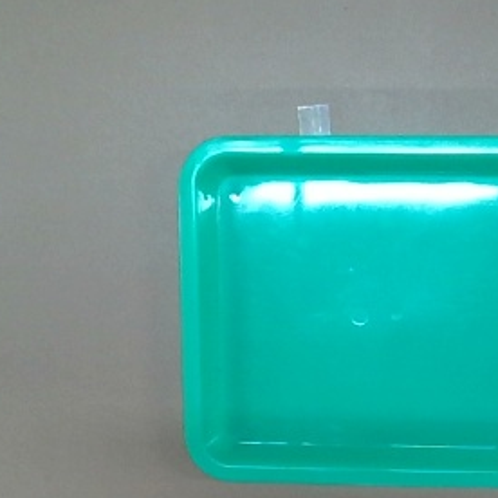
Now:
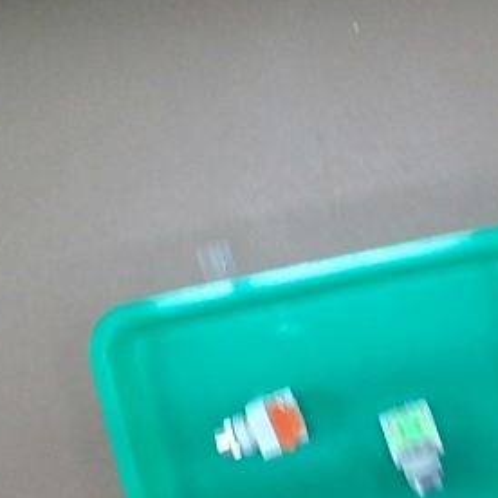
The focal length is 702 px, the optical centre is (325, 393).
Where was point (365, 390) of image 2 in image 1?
[426, 273]
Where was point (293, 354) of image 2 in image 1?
[365, 224]
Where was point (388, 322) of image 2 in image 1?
[461, 211]
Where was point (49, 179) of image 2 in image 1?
[177, 8]
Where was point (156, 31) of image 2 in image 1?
out of view
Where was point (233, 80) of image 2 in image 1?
out of view
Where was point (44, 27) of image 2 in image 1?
out of view
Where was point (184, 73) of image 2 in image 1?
out of view
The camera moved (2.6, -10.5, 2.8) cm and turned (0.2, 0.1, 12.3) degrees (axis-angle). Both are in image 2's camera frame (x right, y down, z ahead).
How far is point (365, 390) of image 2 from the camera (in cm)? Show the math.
In image 1: (426, 273)
Lens distortion: small
Without the rotation = (426, 273) rotated by (-0.2, -0.1, -12.3) degrees = (397, 257)
Disparity in y = 257 − 390 = -133 px
Pixels from centre = 257 − 393 = -136 px
Depth = (focal length × move down − pixels from centre × move ahead) ÷ disparity = (702 × (-10.5) − (-136) × 2.8) ÷ (-133) = (-7371 − (-380.8)) ÷ (-133) = -6990.2 ÷ (-133) = 52.6 cm
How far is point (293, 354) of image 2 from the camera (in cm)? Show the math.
In image 1: (365, 224)
Lens distortion: small
Without the rotation = (365, 224) rotated by (-0.2, -0.1, -12.3) degrees = (327, 222)
Disparity in y = 222 − 354 = -132 px
Pixels from centre = 222 − 393 = -171 px
Depth = (focal length × move down − pixels from centre × move ahead) ÷ disparity = (702 × (-10.5) − (-171) × 2.8) ÷ (-132) = (-7371 − (-478.8)) ÷ (-132) = -6892.2 ÷ (-132) = 52.2 cm
